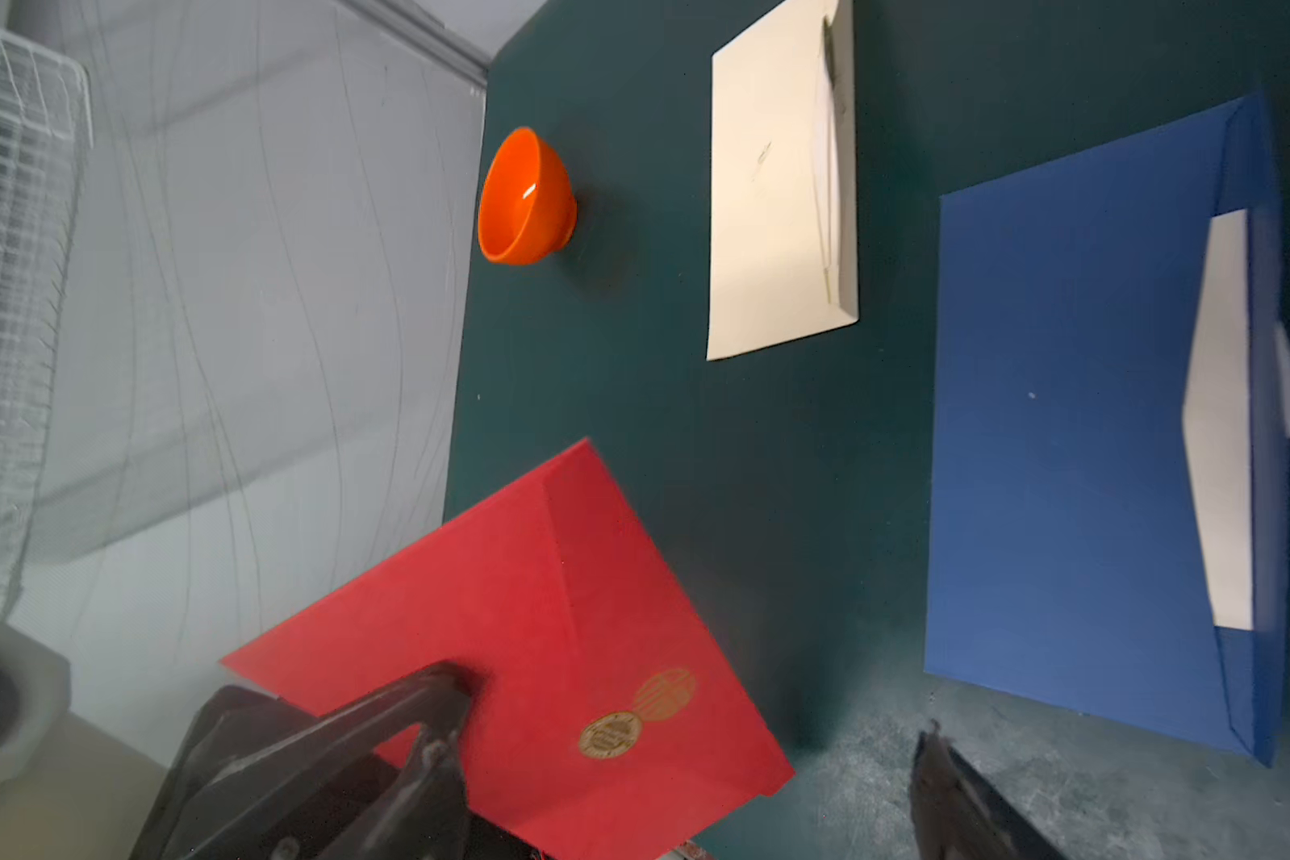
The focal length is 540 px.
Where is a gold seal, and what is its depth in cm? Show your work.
Position in the image: (610, 736)
Edges: (581, 751), (642, 721)
Apparent size = √((642 - 581)² + (751 - 721)²) = 68 px
Real size ≈ 2.7 cm
Distance from the camera = focal length × real size / apparent size = 540 × 2.7 / 68 = 21.4 cm
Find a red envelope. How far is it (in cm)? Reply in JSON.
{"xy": [561, 613], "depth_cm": 18.1}
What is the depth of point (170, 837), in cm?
14.8
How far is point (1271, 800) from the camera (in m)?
0.18
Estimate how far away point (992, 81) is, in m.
0.26
